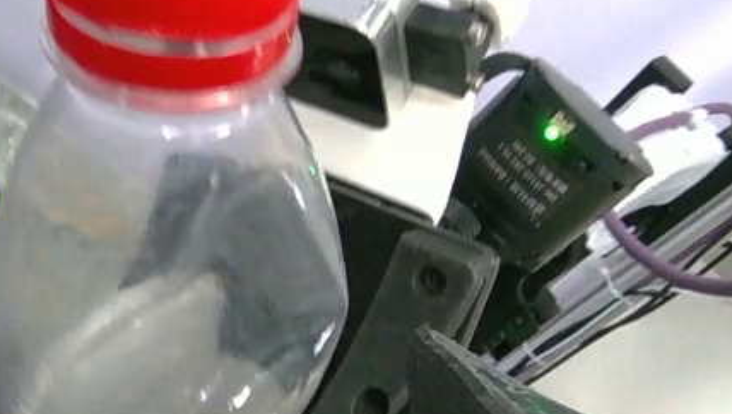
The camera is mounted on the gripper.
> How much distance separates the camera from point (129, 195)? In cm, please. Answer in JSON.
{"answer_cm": 10.7}
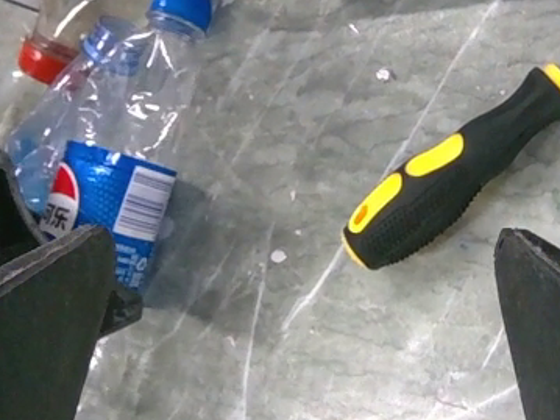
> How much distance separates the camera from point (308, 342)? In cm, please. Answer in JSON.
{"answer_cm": 29.8}
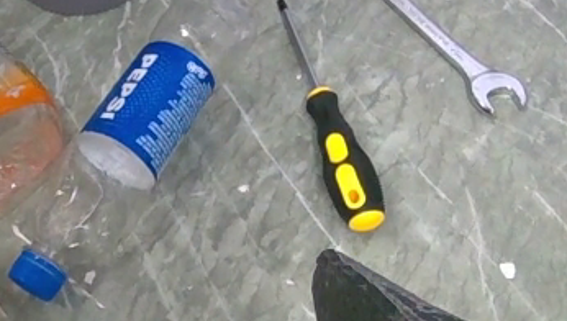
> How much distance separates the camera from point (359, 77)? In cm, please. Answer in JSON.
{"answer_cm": 51.0}
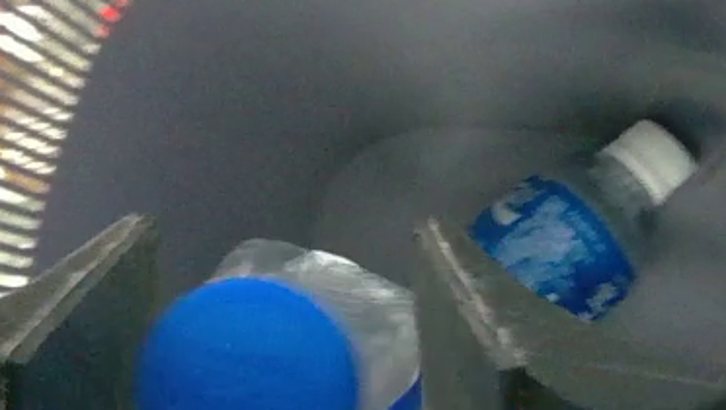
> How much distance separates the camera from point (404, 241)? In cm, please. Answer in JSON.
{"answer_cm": 39.8}
